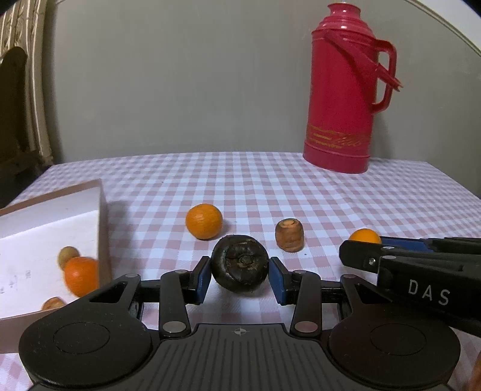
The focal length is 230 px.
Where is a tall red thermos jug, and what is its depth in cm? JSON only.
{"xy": [346, 71], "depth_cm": 31.6}
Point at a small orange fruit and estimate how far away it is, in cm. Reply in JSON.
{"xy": [204, 217], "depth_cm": 22.2}
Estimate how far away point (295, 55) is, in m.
0.42
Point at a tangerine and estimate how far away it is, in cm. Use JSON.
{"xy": [368, 235], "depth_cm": 15.4}
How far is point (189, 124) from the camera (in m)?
0.50
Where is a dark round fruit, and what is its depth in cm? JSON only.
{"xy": [239, 260], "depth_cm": 14.3}
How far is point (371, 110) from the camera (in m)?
0.35
